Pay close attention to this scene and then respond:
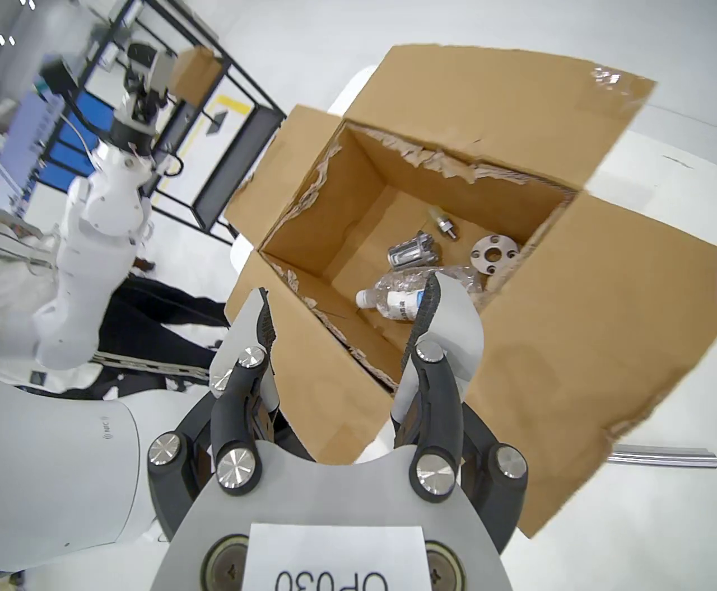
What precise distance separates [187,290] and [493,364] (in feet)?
7.267

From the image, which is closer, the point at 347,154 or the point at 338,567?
the point at 338,567

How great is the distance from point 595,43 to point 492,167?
1377 millimetres

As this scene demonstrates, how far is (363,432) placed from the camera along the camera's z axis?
264mm

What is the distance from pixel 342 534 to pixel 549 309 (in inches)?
8.58

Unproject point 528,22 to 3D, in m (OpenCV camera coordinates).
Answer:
(0.847, -1.212, 1.082)

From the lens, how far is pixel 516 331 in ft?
0.704

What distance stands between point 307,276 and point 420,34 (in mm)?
1801

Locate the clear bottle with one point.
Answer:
[400, 296]

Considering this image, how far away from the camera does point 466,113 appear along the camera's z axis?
0.876ft

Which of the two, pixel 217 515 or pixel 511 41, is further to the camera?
pixel 511 41

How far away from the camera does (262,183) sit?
44.2 centimetres

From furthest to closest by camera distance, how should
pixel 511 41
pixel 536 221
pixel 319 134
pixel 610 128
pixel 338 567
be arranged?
1. pixel 511 41
2. pixel 319 134
3. pixel 536 221
4. pixel 610 128
5. pixel 338 567

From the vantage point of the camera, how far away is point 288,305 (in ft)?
1.147

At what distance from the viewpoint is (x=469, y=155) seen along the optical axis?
0.258 metres

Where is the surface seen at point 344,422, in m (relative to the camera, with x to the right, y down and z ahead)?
(-0.001, 0.141, 0.276)

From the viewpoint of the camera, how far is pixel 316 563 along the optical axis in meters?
0.065

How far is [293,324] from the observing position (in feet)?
1.107
